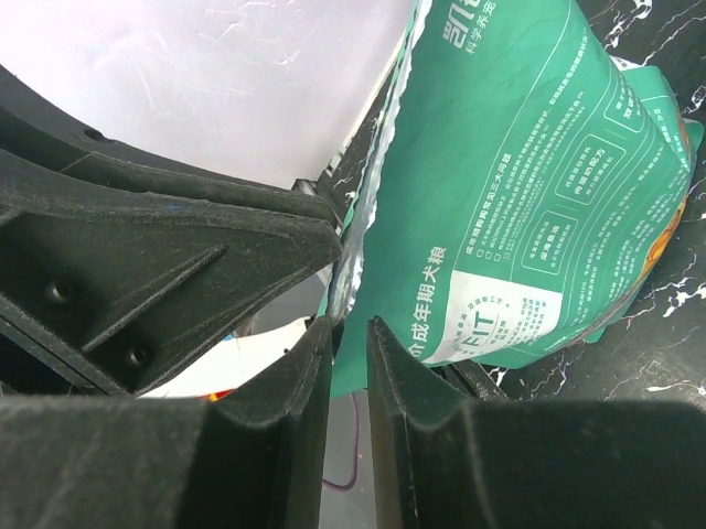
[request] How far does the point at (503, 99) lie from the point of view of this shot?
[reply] Roughly 6.4 in from the viewpoint.
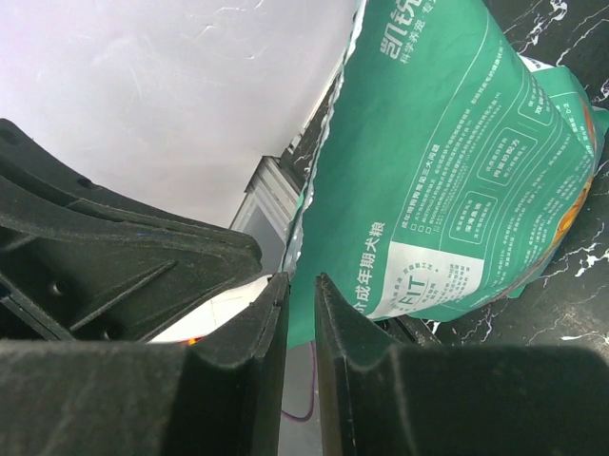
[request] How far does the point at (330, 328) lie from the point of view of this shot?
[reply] Roughly 3.5 in from the viewpoint.
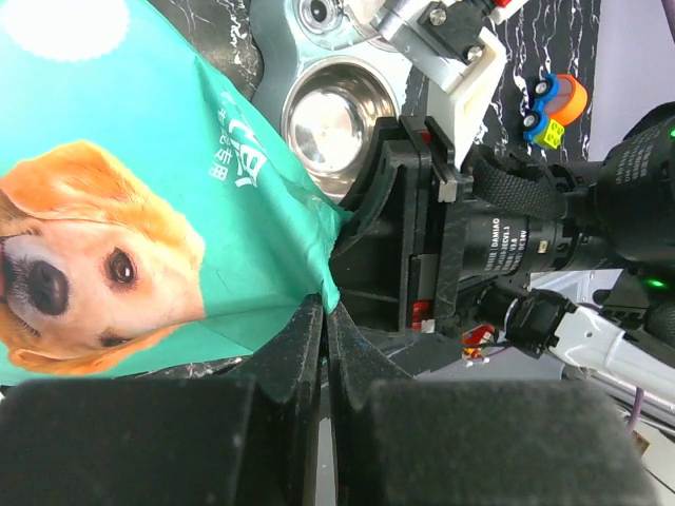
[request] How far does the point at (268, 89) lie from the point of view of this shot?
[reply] Roughly 15.1 in from the viewpoint.
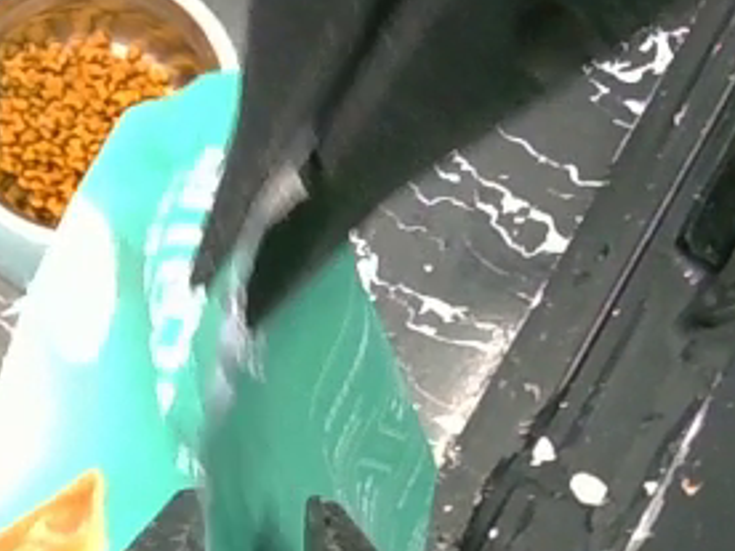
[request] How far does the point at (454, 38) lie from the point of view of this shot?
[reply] Roughly 4.3 in from the viewpoint.
